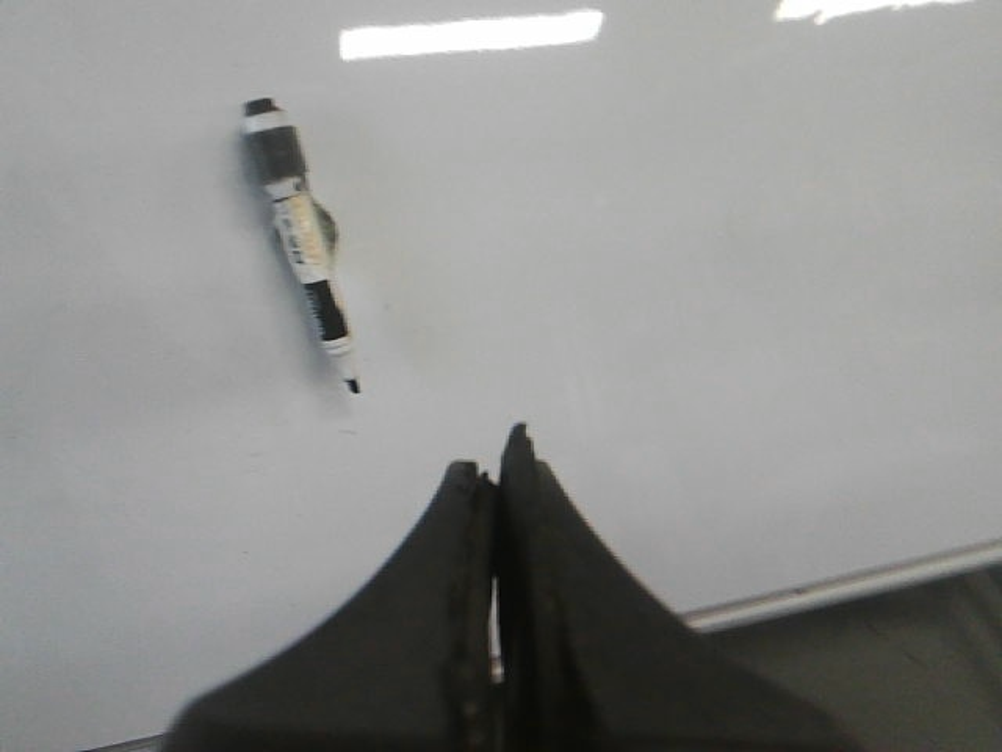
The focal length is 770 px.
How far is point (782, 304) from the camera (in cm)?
43.7
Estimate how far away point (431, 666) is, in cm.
6.5
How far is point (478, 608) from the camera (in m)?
0.081
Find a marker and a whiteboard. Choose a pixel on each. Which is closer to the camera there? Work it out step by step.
Marker: at (307, 234), depth ~ 34.0 cm
Whiteboard: at (691, 242), depth ~ 41.3 cm
Compare the depths: 34.0 < 41.3
Closer: marker
